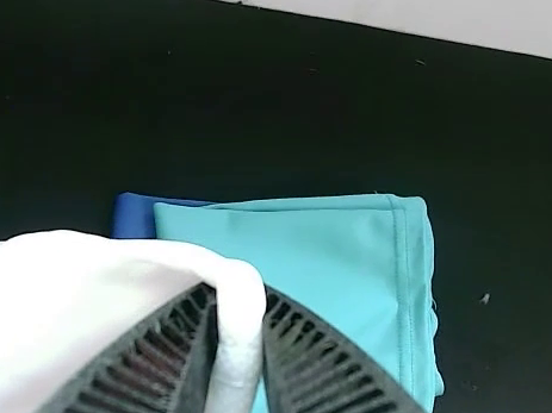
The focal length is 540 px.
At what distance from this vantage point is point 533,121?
0.48 meters

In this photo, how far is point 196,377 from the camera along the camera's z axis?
0.349 ft

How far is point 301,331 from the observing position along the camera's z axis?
0.11m

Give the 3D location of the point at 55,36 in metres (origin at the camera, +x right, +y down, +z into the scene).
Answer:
(-0.155, -0.120, 0.376)

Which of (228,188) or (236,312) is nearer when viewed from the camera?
(236,312)

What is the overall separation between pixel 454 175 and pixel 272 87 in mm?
160

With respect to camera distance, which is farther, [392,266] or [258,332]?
[392,266]

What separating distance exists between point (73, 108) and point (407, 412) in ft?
1.09

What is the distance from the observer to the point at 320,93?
0.42 metres

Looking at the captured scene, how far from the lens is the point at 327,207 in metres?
0.36

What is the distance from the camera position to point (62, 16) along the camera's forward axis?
38.3 cm

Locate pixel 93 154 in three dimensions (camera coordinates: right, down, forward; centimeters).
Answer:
(-12.1, -3.5, 35.5)

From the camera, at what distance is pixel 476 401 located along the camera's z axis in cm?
37.5

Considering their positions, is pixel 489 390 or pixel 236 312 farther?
pixel 489 390

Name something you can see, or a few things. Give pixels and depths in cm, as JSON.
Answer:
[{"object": "blue shirt", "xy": [134, 213], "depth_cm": 33.3}, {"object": "folded teal shirt", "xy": [334, 269], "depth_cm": 34.6}]

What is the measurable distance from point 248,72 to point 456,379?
266 mm

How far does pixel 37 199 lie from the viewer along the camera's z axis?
0.34 metres

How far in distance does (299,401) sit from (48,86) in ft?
1.09
